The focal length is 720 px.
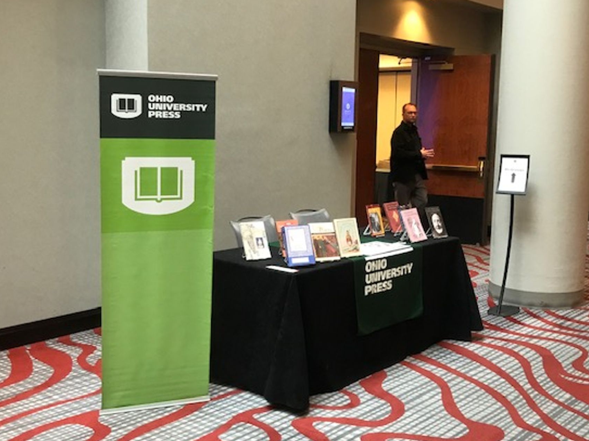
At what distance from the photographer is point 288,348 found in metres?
3.75

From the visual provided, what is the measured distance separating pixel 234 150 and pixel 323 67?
133cm

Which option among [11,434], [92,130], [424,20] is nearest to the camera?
[11,434]

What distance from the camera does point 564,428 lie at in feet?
12.2

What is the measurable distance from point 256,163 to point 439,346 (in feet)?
6.87

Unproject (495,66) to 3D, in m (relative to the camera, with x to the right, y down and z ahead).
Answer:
(2.49, -1.92, 8.87)

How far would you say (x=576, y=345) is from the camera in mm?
5132

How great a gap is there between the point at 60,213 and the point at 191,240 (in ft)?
5.61

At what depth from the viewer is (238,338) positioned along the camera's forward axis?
4.06m

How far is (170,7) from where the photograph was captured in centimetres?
513

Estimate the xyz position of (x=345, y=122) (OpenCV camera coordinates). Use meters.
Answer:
(0.47, -0.91, 6.62)

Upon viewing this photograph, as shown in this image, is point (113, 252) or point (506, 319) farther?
point (506, 319)

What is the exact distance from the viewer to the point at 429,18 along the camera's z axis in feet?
29.7

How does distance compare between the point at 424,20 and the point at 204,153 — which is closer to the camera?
the point at 204,153

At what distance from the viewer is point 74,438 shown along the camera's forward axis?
3477mm

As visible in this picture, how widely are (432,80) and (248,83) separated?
4.21 metres

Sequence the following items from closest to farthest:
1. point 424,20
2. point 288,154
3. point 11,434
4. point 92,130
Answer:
point 11,434
point 92,130
point 288,154
point 424,20

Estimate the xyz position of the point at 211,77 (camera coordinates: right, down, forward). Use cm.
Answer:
(-43, -74, 372)

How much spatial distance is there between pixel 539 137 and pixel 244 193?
2452 millimetres

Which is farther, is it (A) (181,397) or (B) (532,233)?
(B) (532,233)

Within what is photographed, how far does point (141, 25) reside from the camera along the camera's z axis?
16.5 ft

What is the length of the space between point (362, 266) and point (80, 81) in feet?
8.03

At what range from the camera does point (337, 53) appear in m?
6.55
